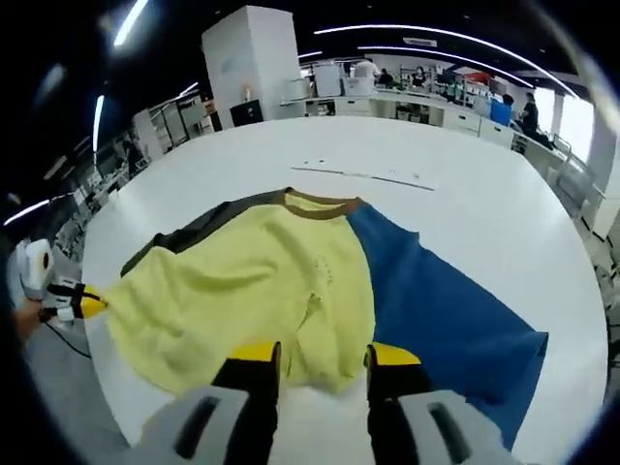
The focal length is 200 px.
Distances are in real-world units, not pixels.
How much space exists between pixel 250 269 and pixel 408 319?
17.6 centimetres

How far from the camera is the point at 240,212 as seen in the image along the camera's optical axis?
0.319m

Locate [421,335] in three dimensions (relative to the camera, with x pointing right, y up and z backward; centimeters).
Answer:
(8.8, -7.5, -15.0)

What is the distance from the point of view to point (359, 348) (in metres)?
0.151

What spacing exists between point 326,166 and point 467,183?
0.302 m

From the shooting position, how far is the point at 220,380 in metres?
0.066

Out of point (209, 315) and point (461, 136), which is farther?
point (461, 136)

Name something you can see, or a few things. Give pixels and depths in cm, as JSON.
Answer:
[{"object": "blue panel", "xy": [441, 320], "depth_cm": 15.7}, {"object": "thin pale strip", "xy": [370, 176], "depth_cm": 35.8}]

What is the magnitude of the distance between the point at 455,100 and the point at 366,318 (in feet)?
18.365

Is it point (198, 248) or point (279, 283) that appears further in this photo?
point (198, 248)

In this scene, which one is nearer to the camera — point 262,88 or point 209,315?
point 209,315

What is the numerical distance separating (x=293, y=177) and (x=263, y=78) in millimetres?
2451

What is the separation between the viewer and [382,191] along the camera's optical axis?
0.320 metres

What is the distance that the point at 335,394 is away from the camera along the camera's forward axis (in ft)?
0.432

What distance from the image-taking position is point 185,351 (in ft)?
0.536

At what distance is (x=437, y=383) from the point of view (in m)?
0.120

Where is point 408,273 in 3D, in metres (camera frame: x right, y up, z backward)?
(0.092, -0.026, -0.198)

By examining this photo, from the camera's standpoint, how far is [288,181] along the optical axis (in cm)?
38.2
